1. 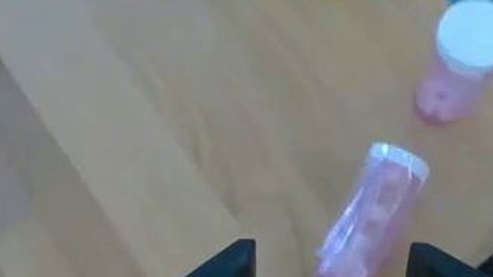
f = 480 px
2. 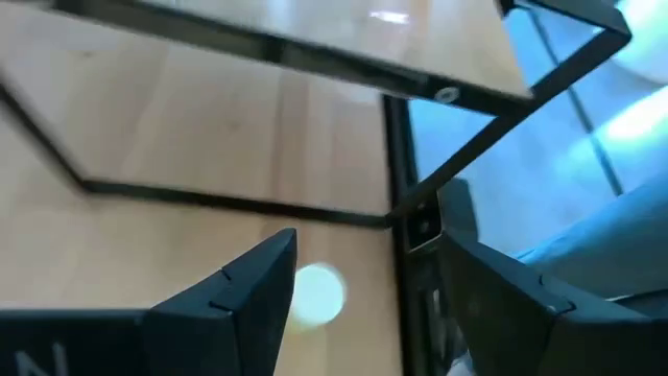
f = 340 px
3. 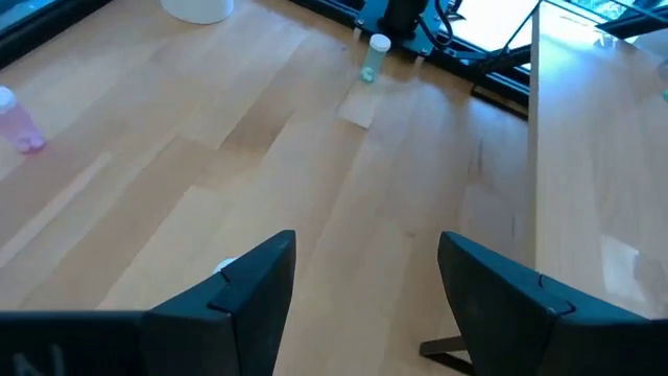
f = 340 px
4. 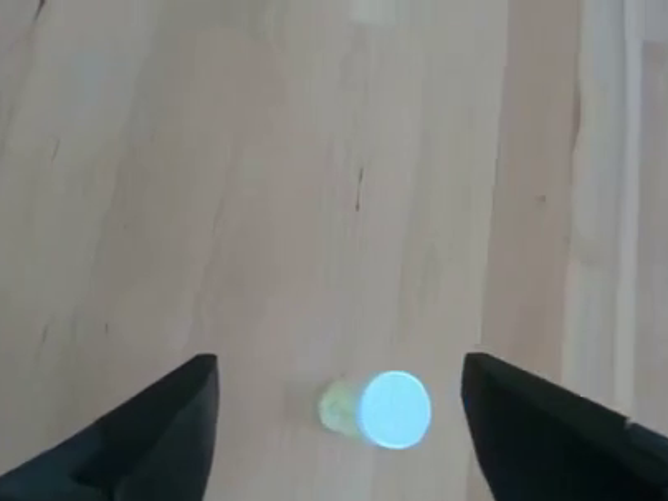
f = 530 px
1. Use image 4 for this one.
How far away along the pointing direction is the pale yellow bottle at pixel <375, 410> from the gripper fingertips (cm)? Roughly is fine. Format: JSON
{"answer_cm": 6}
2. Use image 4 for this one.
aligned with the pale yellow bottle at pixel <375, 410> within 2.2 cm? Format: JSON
{"answer": false}
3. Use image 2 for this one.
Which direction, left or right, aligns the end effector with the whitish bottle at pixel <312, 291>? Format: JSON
{"answer": "left"}
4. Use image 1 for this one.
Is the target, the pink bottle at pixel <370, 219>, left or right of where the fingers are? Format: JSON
{"answer": "right"}
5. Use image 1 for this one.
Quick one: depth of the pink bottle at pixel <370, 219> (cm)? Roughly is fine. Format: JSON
{"answer_cm": 21}
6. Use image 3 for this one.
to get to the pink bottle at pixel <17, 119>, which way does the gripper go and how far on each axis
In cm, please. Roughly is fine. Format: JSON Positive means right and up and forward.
{"right_cm": -29, "up_cm": 1, "forward_cm": 20}
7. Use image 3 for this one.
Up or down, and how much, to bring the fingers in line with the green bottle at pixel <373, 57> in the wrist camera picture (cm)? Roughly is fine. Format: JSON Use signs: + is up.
{"up_cm": 7}
